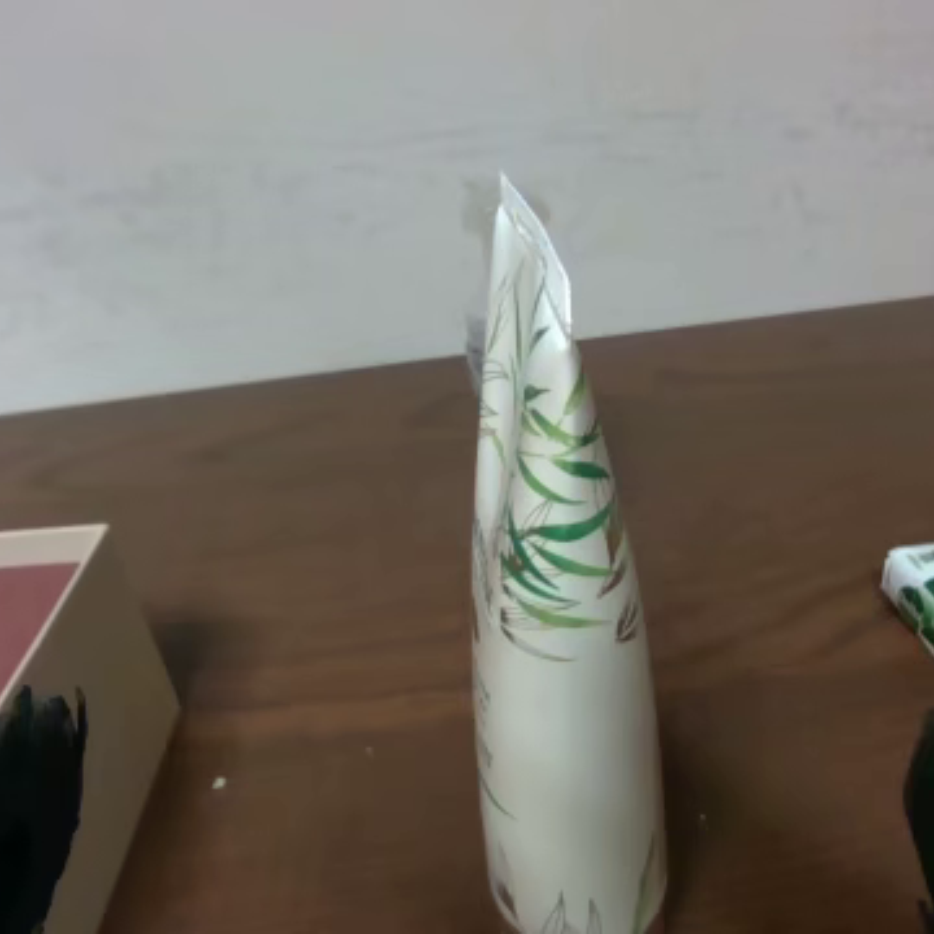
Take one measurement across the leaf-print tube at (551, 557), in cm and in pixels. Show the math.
True size ≈ 3.2 cm
Opposite edges: (476, 562), (628, 552)
Apparent size = √((628 - 476)² + (562 - 552)²) = 152 px
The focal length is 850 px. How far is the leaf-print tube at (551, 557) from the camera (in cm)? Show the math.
Depth = focal length × true size / apparent size = 850 × 3.2 / 152 = 17.9 cm
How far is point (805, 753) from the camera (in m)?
0.291
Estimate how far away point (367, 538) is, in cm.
42.8
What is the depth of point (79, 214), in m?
0.532
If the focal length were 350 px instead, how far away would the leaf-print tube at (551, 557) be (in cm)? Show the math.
Depth = focal length × true size / apparent size = 350 × 3.2 / 152 = 7.4 cm
